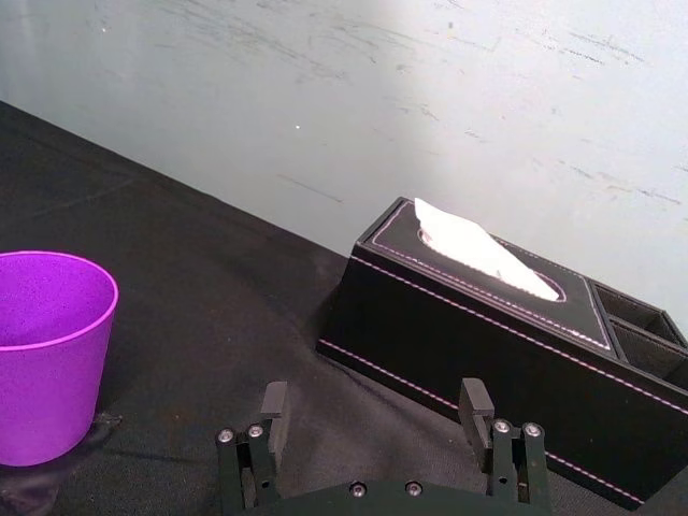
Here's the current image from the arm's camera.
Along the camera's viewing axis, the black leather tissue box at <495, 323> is 25.6 cm out.
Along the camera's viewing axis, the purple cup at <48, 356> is 15.3 cm out.
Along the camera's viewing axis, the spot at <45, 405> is 16.9 cm out.
